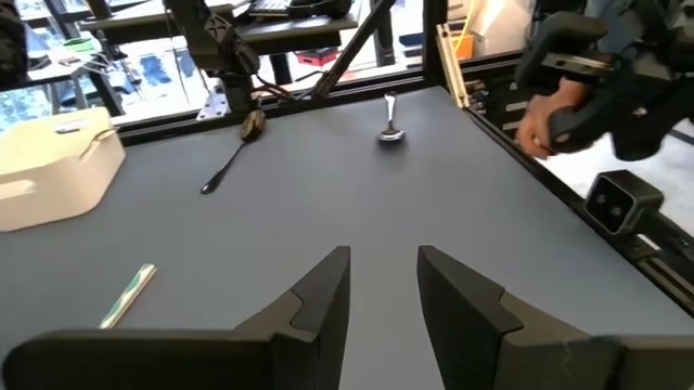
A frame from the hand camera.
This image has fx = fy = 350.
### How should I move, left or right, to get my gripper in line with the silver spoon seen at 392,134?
right

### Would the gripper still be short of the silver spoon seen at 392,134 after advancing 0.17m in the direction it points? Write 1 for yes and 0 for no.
1

